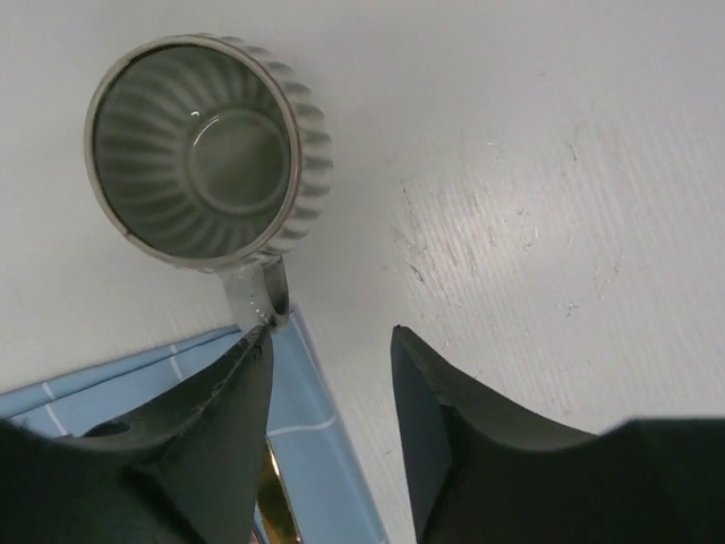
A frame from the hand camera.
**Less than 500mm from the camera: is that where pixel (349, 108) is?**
Yep

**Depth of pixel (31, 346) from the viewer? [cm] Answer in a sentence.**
Pixel (31, 346) is at a depth of 27.3cm.

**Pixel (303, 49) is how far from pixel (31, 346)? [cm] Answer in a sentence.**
In the real scene, pixel (31, 346) and pixel (303, 49) are separated by 22.6cm, point to point.

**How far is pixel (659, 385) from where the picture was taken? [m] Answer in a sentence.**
Looking through the camera, pixel (659, 385) is about 0.278m away.

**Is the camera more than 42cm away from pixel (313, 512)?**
Nope

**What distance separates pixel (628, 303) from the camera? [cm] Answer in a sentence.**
The z-distance from the camera to pixel (628, 303) is 27.0cm.

